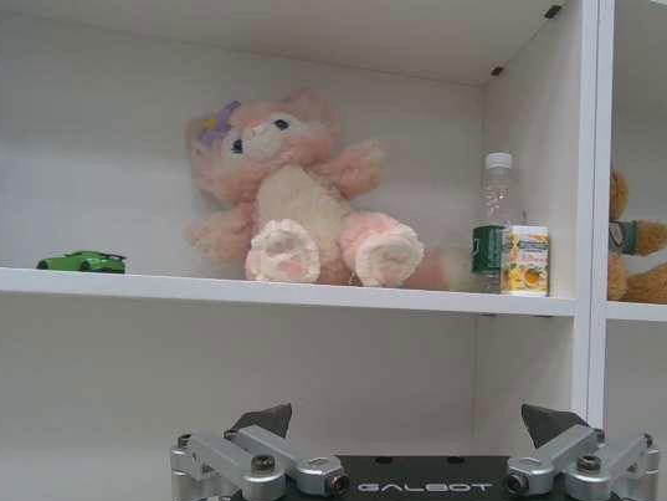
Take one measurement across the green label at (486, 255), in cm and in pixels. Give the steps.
Real size ≈ 5.4 cm
Edge pixels: (486, 272), (488, 226)
Size in pixels = sqrt((488 - 486)^2 + (272 - 226)^2) = 46 px
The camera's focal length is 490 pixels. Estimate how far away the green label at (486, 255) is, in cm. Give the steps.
Distance = focal length * real size / size in pixels = 490 * 5.4 / 46 = 57.5 cm
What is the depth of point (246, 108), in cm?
57.3
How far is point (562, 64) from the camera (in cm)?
53.4
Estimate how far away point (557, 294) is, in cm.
52.2
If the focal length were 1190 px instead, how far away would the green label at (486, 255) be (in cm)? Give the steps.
Distance = focal length * real size / size in pixels = 1190 * 5.4 / 46 = 139.7 cm
